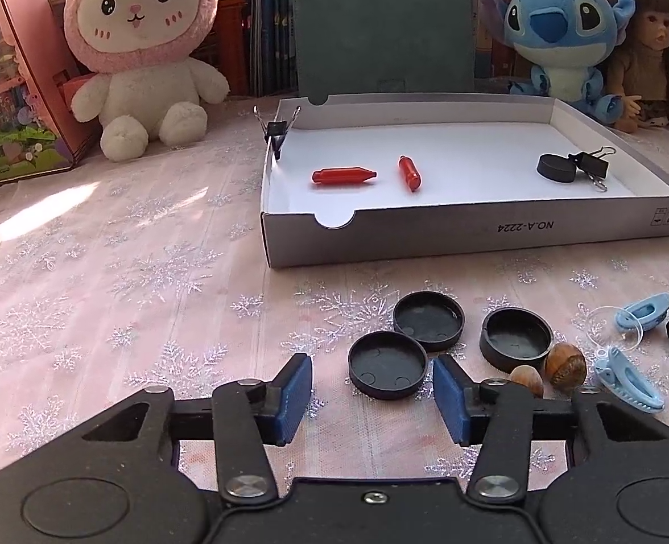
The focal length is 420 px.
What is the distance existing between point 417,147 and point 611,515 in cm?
34.5

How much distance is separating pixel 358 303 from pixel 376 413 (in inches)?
2.54

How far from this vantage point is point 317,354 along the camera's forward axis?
0.613 ft

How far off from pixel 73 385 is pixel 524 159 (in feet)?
1.215

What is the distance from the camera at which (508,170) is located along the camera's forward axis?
0.321m

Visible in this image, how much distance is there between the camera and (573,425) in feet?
0.267

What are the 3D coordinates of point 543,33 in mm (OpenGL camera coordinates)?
(237, 279, -393)

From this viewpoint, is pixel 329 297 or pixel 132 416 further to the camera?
pixel 329 297

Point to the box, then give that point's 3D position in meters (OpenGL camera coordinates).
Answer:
[492,234], at (0.089, 0.021, -0.229)

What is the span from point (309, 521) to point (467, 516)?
23mm

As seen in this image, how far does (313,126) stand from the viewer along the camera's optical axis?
0.403 meters

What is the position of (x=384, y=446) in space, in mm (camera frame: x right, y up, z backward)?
(18, -66, -150)

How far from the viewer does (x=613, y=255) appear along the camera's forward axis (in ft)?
0.756

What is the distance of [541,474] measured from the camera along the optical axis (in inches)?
5.19

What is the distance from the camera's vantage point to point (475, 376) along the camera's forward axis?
0.172m

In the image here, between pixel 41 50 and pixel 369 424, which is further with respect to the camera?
pixel 41 50

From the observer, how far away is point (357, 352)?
0.602 ft

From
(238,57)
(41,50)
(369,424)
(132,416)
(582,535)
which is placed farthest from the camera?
(238,57)
